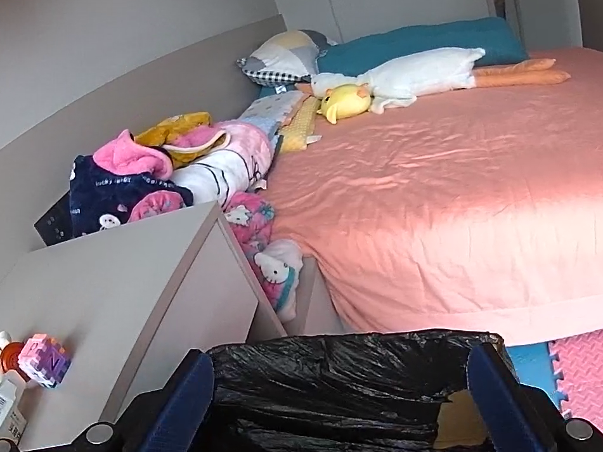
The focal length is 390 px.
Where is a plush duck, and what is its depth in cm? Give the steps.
Location: (348, 100)
Opposite edges: (318, 111), (370, 92)
Size in the image = √((370 - 318)² + (111 - 92)²) = 55 px
True size ≈ 22.2 cm
Depth = focal length × true size / size in the image = 390 × 22.2 / 55 = 157.4 cm
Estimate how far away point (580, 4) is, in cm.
221.1
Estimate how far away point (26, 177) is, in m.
0.617
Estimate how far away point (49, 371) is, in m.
0.284
